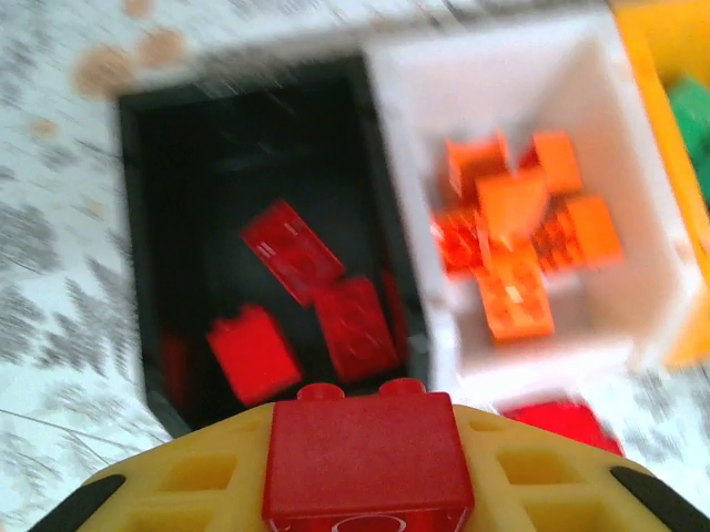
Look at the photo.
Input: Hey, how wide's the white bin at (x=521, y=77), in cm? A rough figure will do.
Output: Close to 12 centimetres.
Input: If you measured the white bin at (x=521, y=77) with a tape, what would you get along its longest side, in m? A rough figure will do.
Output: About 0.18 metres.
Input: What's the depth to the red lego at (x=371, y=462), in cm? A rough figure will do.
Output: Roughly 7 centimetres.
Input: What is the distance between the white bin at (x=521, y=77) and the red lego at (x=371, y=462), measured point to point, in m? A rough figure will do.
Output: Best guess: 0.23 metres.
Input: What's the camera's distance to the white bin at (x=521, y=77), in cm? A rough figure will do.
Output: Roughly 24 centimetres.
